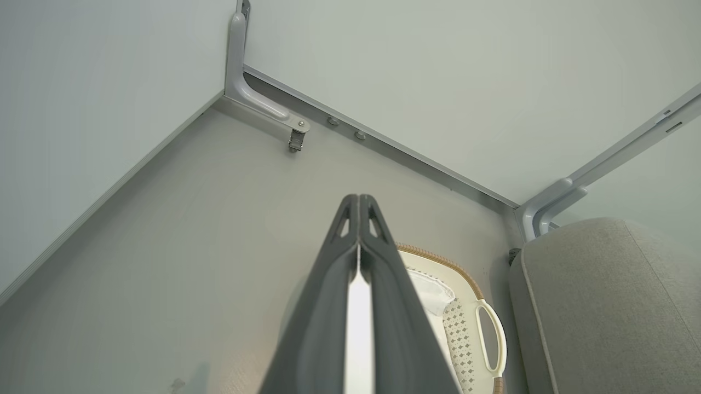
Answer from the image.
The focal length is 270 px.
How far is the spot at (517, 105) from me, looking through this camera?
Answer:
63.8cm
Any idea how far the spot at (162, 203) is from the spot at (517, 105)?
Answer:
79.6cm
Say which is more distant from the camera: the spot at (299, 13) or the spot at (256, 354).
Answer:
the spot at (299, 13)
From this vantage point, how far off is the spot at (270, 71)?
Answer:
69.0cm
Estimate how far from the lens the spot at (638, 137) is.
Answer:
63.6cm
Estimate, in the real 3D scene, the distance from the spot at (570, 268) to the spot at (270, 71).
Answer:
81.4cm
What's the distance to the spot at (162, 203) from the camera position?
Answer:
48.6cm
What distance is the spot at (570, 268) from the camera at?
Answer:
52.1cm
